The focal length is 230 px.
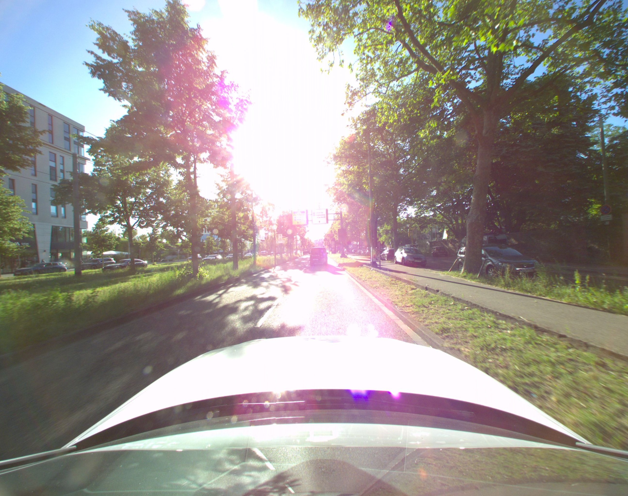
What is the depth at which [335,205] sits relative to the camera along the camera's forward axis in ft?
151

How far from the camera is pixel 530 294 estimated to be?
6174 millimetres

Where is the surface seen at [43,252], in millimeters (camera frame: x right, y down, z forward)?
(-41673, 920, 35647)

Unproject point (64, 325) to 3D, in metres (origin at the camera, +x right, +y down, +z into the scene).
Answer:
(-4.63, 1.43, 4.28)

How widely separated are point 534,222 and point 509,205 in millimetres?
3595

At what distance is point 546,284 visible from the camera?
684cm

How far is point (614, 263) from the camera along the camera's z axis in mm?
13899

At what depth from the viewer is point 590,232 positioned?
14.9 meters

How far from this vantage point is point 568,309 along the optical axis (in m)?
4.63

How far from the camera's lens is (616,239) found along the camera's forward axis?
1424 cm

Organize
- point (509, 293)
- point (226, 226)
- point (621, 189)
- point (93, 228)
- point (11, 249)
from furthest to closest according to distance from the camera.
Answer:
point (226, 226) > point (93, 228) > point (11, 249) > point (621, 189) > point (509, 293)

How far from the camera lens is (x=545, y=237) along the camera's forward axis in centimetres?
1906

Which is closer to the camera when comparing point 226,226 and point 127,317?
point 127,317

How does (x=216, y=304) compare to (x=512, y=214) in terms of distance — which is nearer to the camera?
(x=216, y=304)

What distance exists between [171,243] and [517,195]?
276ft

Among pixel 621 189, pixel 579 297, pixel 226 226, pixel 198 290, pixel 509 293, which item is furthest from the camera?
pixel 226 226

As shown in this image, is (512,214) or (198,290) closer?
(198,290)

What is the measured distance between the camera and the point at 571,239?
669 inches

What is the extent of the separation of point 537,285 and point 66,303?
11633mm

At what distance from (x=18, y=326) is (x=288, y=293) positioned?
19.6ft

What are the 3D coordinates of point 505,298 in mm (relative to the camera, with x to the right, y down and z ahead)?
(4527, 1232, 5698)

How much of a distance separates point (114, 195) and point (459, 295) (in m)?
24.8

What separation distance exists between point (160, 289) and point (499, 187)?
32334 millimetres
